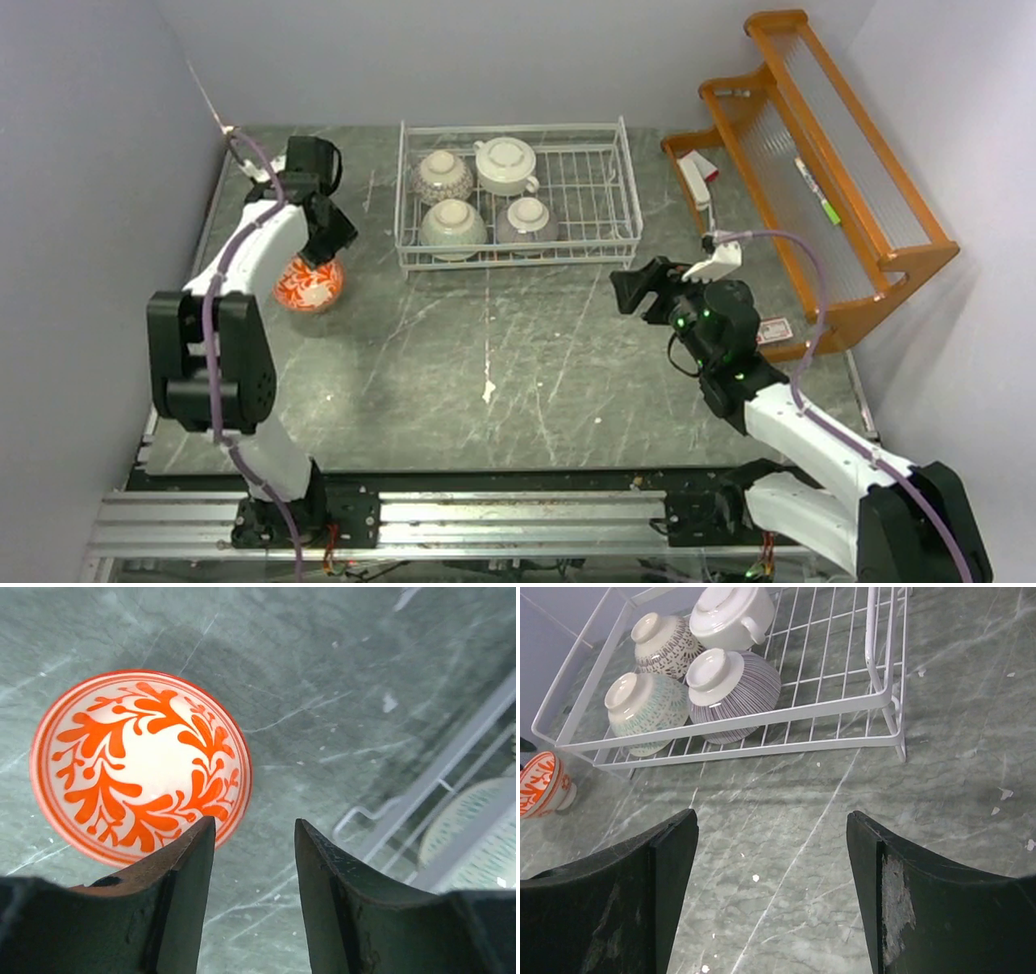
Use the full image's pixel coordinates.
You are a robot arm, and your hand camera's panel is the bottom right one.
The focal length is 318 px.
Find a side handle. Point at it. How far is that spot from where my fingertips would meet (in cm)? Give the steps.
Where the fingertips would meet: pixel (777, 814), depth: about 14.9 cm
Side handle: pixel (754, 631), depth: about 36.1 cm
Ahead = object depth - fingertip depth = 36.1 - 14.9 = 21.2 cm
Right of the fingertips: about -3.0 cm
Down from the fingertips: about -18.5 cm
Distance = sqrt(ahead^2 + right^2 + down^2) = sqrt(21.2^2 + (-3.0)^2 + (-18.5)^2) = 28.3 cm
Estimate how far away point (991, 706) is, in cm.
27.8
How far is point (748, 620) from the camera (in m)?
0.360
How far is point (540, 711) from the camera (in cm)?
37.3
